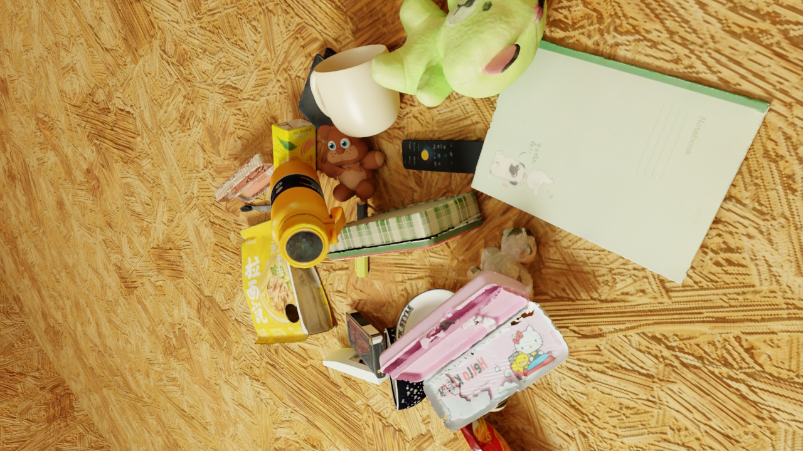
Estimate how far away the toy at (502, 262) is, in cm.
69.6
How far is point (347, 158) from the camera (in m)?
0.777
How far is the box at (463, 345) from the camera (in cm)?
67.9
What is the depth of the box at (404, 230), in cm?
76.0
